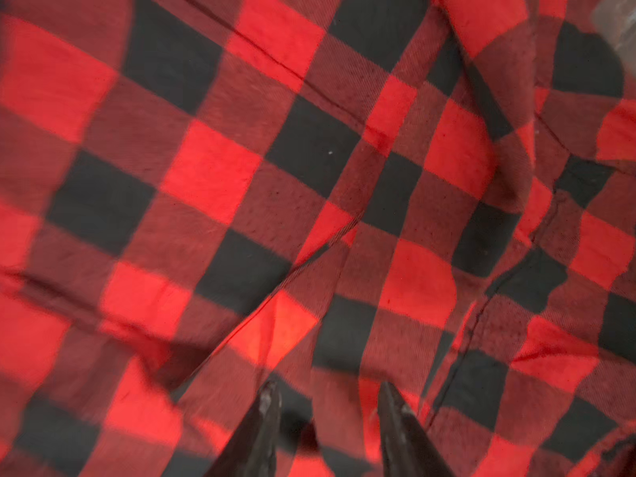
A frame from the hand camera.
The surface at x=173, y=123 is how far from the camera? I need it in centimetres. 13.8 cm
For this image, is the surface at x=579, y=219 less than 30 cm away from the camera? yes
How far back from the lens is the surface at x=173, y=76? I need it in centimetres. 13.2 cm
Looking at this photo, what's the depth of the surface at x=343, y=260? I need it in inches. 6.0 in
